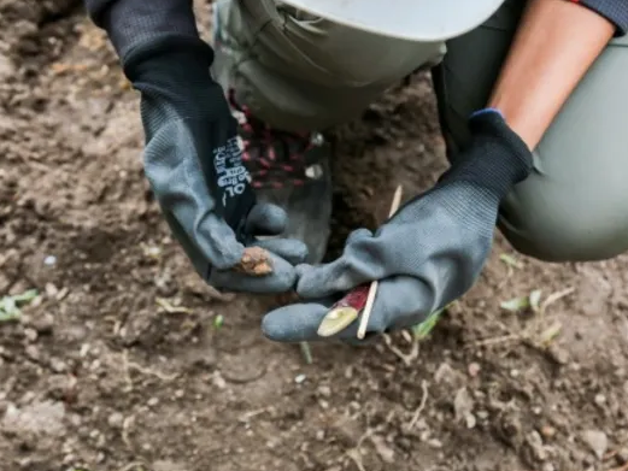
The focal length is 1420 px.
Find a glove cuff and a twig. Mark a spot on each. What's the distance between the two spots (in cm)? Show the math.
Glove cuff: pixel (492, 155), depth ≈ 113.1 cm
Twig: pixel (375, 282), depth ≈ 110.0 cm
Difference across the image ≈ 13.8 cm
Depth difference = 113.1 - 110.0 = 3.1 cm
Distance = √(difference across the image² + depth difference²) = √(13.8² + 3.1²) = 14.1 cm
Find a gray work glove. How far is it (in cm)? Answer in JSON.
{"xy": [417, 245], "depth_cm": 109.7}
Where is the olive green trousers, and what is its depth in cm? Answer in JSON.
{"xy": [571, 157], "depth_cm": 121.2}
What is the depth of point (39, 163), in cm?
135.4
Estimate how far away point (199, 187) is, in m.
1.123
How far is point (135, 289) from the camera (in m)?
1.314
